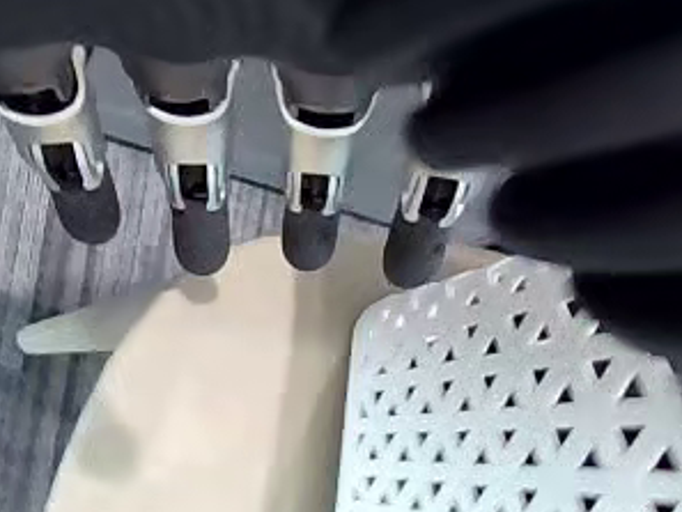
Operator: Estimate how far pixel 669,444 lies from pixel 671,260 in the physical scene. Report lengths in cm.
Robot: 6.1cm
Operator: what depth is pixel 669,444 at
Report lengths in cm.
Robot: 10.9cm
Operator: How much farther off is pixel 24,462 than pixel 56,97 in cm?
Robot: 41.6cm
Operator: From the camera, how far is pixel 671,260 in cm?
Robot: 6.2cm
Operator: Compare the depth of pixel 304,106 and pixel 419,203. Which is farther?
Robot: Pixel 419,203
